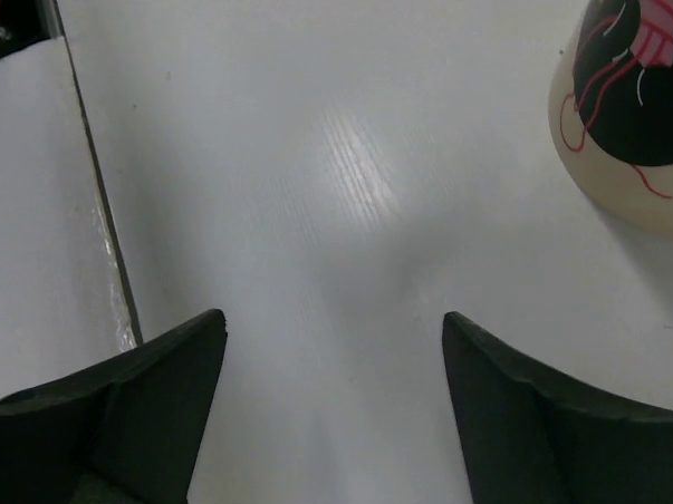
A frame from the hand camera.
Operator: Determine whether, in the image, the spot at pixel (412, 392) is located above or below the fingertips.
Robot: below
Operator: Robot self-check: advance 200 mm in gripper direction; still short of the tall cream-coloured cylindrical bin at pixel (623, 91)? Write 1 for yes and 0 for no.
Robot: 0
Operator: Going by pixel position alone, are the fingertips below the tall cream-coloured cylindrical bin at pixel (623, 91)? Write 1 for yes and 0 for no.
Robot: 1
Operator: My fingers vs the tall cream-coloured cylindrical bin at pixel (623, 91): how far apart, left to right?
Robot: 146 mm to the right
